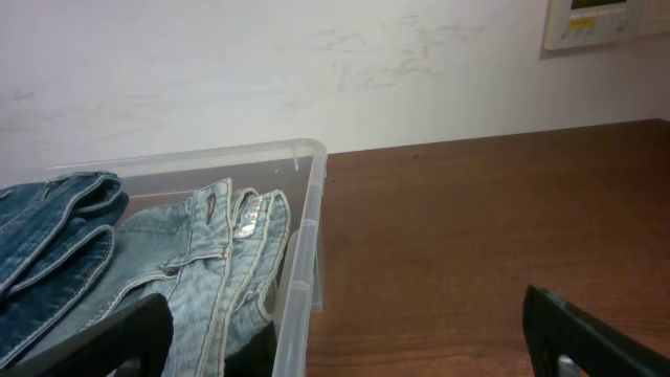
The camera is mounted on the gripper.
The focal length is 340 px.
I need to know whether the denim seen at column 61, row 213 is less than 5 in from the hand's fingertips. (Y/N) N.
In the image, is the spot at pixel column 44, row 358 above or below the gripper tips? Below.
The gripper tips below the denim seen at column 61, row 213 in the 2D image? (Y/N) Y.
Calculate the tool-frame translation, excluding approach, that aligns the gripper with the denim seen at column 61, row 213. 7.8 in to the left, then 1.9 in down.
